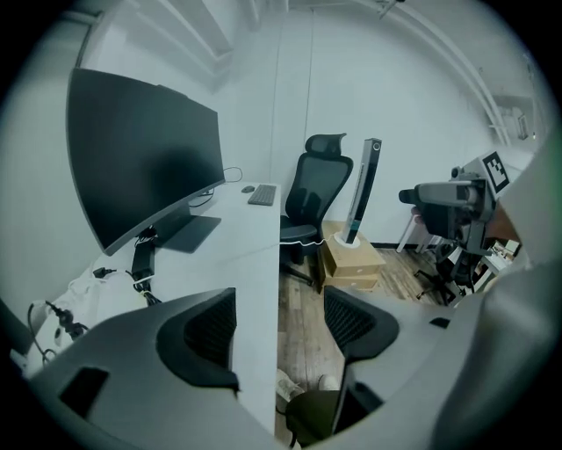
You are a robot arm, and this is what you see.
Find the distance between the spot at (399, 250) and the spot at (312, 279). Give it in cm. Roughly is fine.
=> I'd say 157 cm.
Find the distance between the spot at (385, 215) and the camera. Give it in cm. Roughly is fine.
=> Depth: 142 cm.
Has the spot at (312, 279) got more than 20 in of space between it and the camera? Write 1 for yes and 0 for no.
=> 1
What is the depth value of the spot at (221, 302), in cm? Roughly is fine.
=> 7 cm from the camera.
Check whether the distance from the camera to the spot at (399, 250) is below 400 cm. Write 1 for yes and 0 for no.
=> 1
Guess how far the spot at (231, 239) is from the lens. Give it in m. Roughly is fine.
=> Estimated at 0.40 m.
